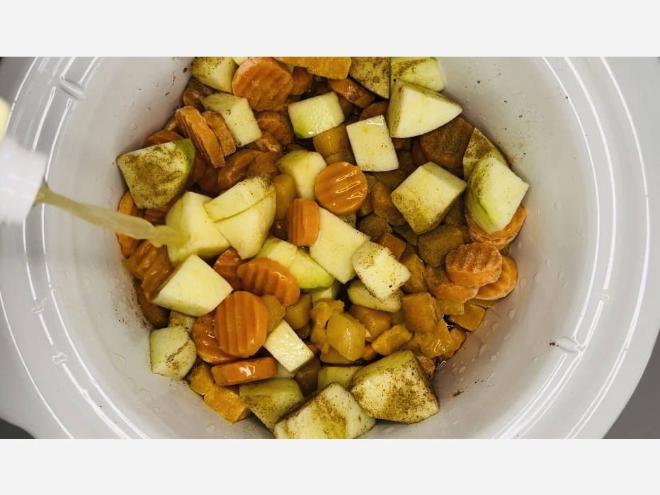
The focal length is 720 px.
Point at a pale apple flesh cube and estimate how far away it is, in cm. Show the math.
Position in the image: (325, 417)
Edges: (275, 423), (374, 419)
Span in pixels = √((374 - 275)² + (423 - 419)²) = 99 px
True span ≈ 4.6 cm
Distance = focal length × true span / span in pixels = 720 × 4.6 / 99 = 33.5 cm
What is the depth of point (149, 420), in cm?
31.1
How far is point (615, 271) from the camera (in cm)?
31.1
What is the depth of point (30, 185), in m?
0.261
